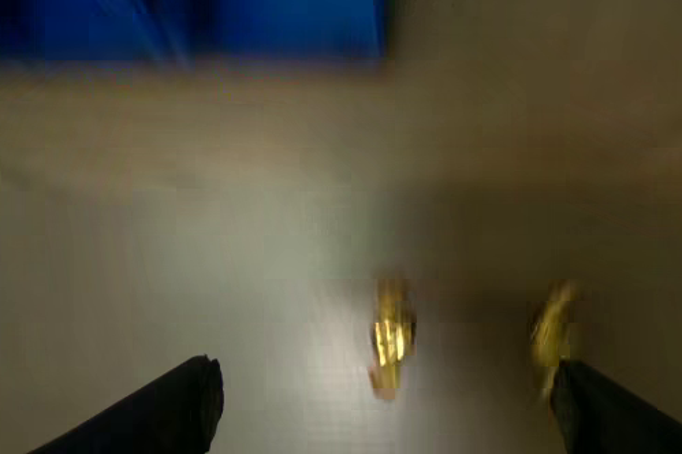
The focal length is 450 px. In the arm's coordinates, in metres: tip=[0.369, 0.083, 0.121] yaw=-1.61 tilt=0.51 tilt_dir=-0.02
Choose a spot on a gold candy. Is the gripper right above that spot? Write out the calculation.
Gold candy: pixel (394, 331)
Spot straight below the gripper: (397, 285)
Gap right in the image ~ 0.000 m
Gap up in the image ~ -0.024 m
Image right, in the arm's axes = (cos(yaw), sin(yaw)) = (cos(-1.61), sin(-1.61)) = (-0.039, -0.999)
Image up, in the arm's axes = (-sin(yaw), cos(yaw)) = (0.999, -0.039)
Move = gap right * image right + gap up * image up = 0.000 * (-0.039, -0.999) + (-0.024) * (0.999, -0.039) = (-0.024, 0.001) m
Goal = tip + move = (0.369, 0.083) + (-0.024, 0.001) = (0.345, 0.084) m
Distance to move = sqrt((-0.024)**2 + 0.001**2) = 0.024 m
Lined up (within 0.02 m)? 0.024 >= 0.02, so no
